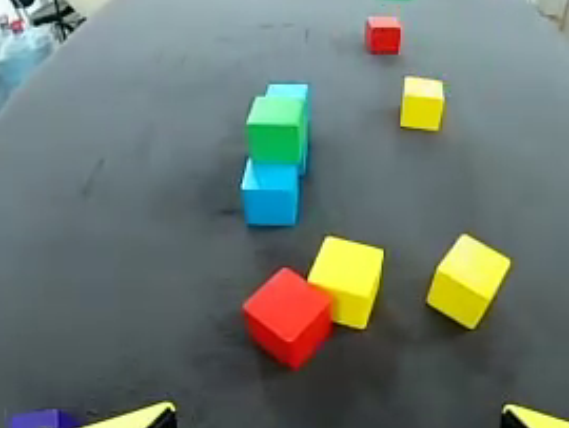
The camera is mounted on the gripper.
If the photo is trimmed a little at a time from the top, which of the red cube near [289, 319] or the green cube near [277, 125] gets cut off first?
the green cube
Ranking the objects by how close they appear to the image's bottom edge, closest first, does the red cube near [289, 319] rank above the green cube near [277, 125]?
yes
